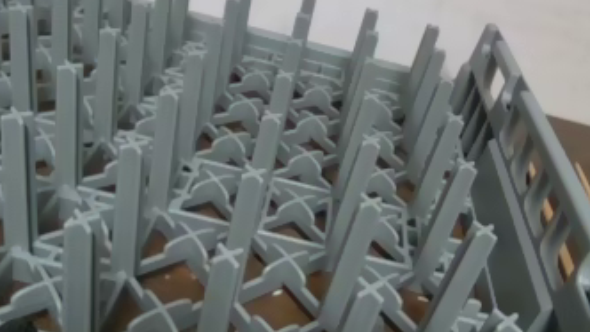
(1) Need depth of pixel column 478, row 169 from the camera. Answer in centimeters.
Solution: 41.4cm from the camera.
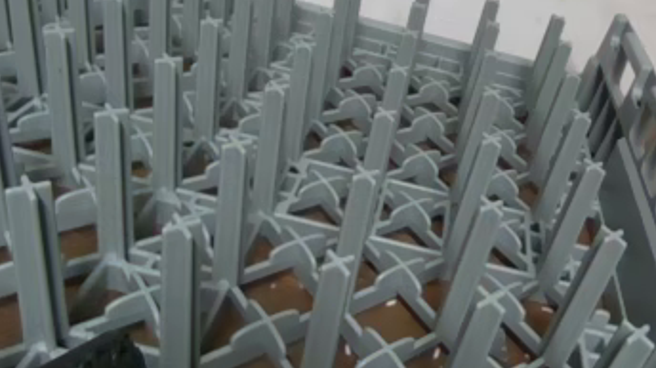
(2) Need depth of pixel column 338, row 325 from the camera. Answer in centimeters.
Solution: 22.2cm from the camera.
